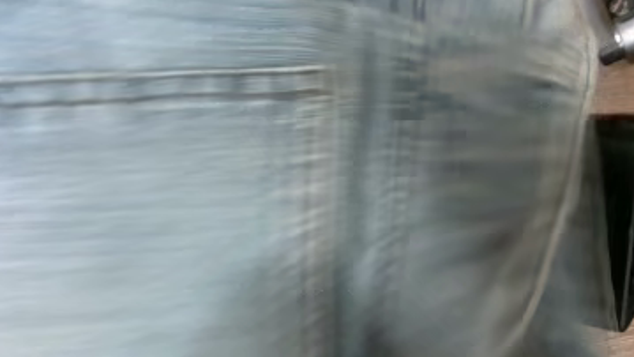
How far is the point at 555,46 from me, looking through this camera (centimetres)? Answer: Roughly 27.9 centimetres.
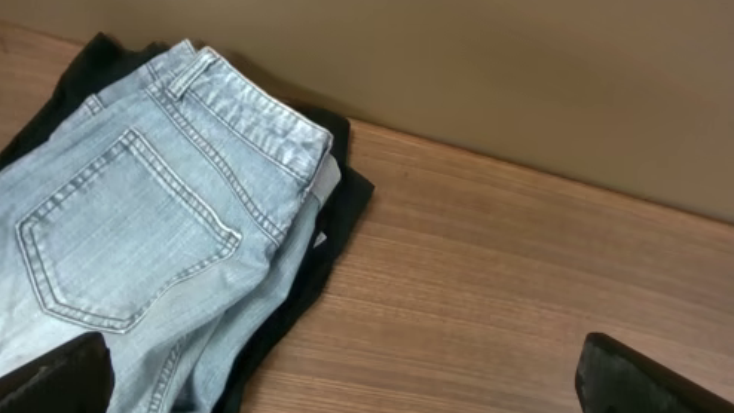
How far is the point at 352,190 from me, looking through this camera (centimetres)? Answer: Roughly 43.0 centimetres.
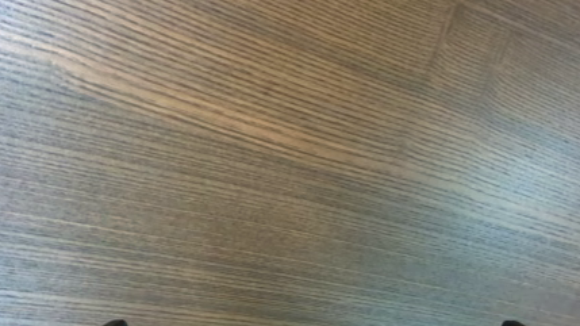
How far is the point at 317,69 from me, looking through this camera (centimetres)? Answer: Roughly 21.1 centimetres.
